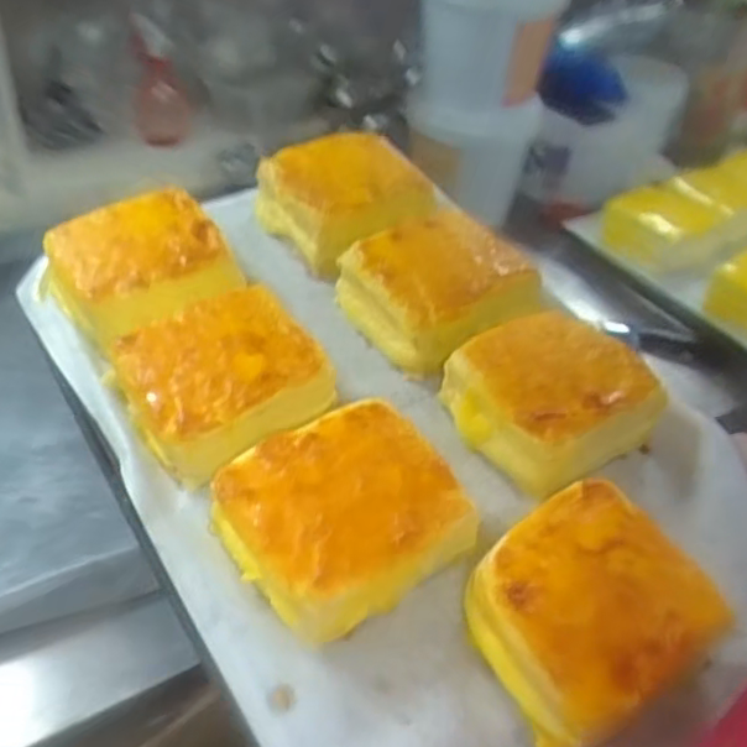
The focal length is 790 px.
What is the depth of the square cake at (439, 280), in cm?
61.6
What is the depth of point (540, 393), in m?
0.528
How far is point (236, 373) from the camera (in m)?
0.522
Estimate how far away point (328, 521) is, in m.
0.458
